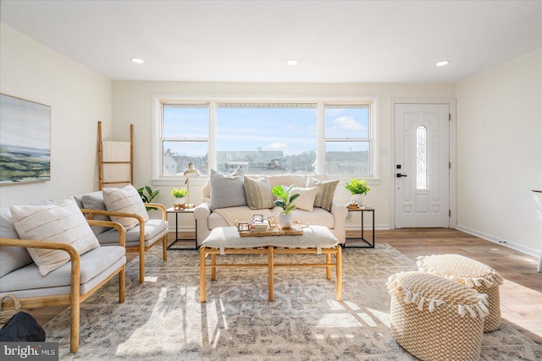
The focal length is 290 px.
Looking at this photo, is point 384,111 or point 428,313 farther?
point 384,111

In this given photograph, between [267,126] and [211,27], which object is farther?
[267,126]

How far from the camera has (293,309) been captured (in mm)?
2225

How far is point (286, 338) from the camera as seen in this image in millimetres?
1845

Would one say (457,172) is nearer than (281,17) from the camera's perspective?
No

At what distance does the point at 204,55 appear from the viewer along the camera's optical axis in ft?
11.9

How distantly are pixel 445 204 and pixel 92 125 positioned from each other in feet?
18.9

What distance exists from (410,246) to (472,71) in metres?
2.77

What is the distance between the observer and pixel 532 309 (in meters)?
2.22

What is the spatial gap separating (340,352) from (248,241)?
106 cm

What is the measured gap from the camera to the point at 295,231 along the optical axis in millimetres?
2504

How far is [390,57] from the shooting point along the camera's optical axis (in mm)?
3732

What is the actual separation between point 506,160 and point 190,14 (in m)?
4.31

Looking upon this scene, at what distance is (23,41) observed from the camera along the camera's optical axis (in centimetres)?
305

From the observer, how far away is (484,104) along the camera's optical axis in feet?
14.2

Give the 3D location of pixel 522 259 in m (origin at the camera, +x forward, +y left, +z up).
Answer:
(3.39, -2.90, -0.92)

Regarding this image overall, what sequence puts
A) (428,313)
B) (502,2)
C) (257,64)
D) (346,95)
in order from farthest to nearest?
(346,95), (257,64), (502,2), (428,313)

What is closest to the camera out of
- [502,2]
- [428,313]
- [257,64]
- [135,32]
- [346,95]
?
[428,313]

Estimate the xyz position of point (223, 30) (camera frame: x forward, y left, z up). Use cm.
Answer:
(297, 47, 152)

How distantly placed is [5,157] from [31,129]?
45cm

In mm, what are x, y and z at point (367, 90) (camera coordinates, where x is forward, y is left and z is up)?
(4930, -1626, 1505)

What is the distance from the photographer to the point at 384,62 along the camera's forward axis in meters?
3.94

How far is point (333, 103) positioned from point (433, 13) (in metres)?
2.40
